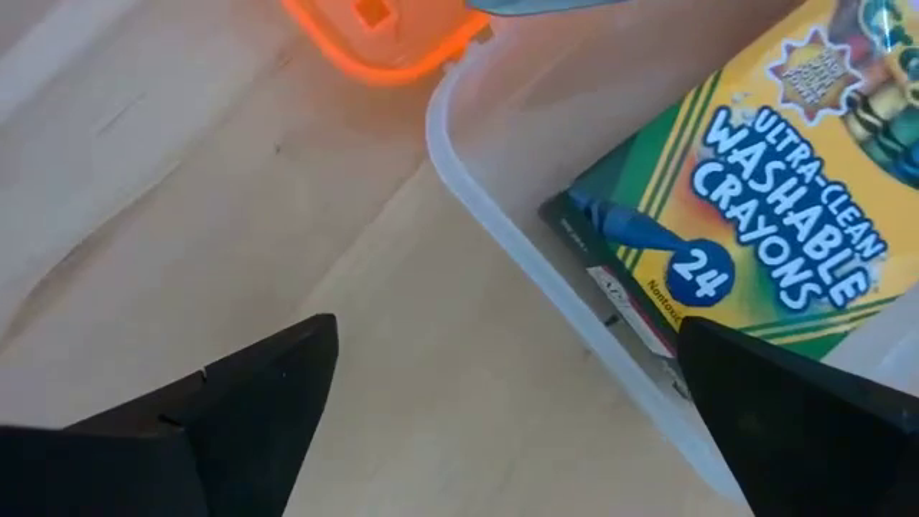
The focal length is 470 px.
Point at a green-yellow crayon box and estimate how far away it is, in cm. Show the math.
Position in the image: (738, 223)
Edge pixels: (705, 81), (881, 309)
Span in the image = sqrt((881 - 705)**2 + (309 - 81)**2) = 288 px
True span ~ 6.8 cm
Distance = focal length * true span / span in the image = 470 * 6.8 / 288 = 11.1 cm
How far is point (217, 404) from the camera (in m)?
0.07
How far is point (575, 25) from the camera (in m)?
0.14
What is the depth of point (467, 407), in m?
0.14
